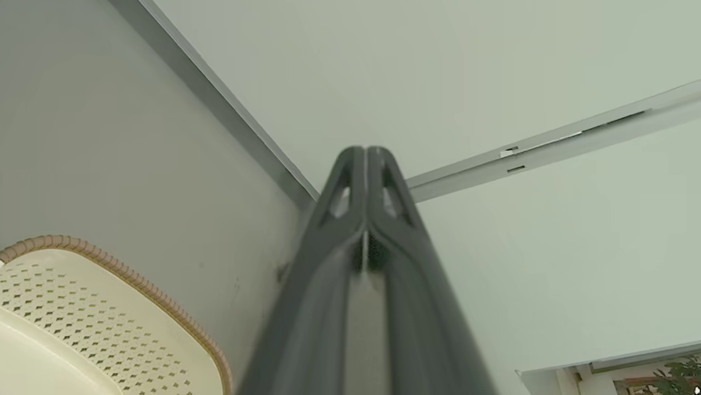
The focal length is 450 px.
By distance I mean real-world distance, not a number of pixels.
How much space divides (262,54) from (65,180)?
33.8 cm

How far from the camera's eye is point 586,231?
98.0cm

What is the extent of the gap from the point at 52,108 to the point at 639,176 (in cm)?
98.9

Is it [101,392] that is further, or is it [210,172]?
[210,172]

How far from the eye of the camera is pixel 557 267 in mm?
1081

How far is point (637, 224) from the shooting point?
3.131 feet

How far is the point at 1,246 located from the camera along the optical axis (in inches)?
18.14

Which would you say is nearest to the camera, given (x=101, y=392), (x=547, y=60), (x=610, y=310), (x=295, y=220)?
(x=101, y=392)

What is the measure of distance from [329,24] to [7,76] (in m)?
0.42

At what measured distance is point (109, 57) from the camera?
647 millimetres

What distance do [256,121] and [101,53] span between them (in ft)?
0.90

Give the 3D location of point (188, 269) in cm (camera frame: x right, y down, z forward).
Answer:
(-24.0, 10.6, 68.0)

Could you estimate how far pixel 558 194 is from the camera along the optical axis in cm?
90.4

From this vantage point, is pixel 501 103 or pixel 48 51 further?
pixel 501 103

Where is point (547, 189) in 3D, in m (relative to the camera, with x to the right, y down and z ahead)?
(0.394, -0.016, 0.894)

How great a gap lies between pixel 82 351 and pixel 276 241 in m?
0.46

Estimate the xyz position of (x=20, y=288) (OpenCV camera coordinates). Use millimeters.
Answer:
(-289, 80, 395)

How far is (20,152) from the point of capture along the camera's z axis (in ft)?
1.63

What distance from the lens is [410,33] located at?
2.189 feet

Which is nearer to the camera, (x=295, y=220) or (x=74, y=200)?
(x=74, y=200)

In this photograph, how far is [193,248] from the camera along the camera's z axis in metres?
0.70

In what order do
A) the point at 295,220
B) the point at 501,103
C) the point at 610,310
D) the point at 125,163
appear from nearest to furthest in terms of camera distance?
the point at 125,163
the point at 501,103
the point at 295,220
the point at 610,310

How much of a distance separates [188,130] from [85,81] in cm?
19.3
